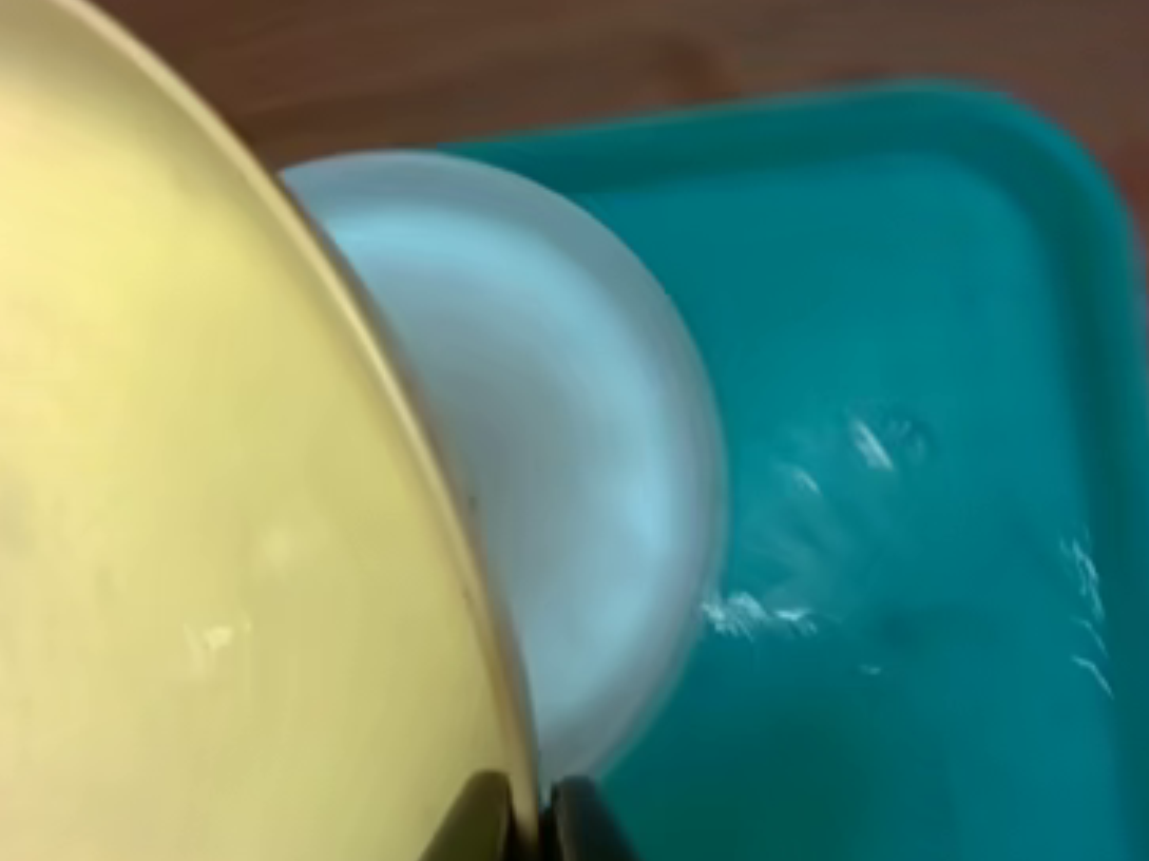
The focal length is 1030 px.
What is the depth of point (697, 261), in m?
0.275
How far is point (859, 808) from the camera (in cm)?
24.4
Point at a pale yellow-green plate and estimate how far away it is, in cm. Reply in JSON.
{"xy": [1, 523], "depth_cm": 12.8}
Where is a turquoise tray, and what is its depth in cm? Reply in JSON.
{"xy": [954, 523], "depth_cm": 25.0}
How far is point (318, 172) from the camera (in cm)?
29.5
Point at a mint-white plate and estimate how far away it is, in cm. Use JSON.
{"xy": [587, 432], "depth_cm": 26.8}
